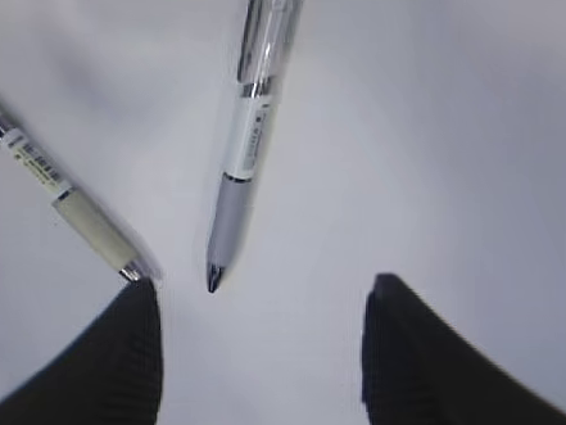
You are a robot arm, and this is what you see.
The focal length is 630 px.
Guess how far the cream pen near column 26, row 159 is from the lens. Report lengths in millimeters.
Roughly 256 millimeters from the viewpoint.
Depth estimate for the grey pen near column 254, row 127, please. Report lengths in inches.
Roughly 8.9 inches from the viewpoint.
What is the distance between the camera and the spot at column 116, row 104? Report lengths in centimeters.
The depth is 24.8 centimeters.
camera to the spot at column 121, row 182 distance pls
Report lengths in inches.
Roughly 10.3 inches from the viewpoint.
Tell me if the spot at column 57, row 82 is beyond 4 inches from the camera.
Yes.
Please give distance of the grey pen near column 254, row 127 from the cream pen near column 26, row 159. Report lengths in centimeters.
Best guess: 10.0 centimeters.
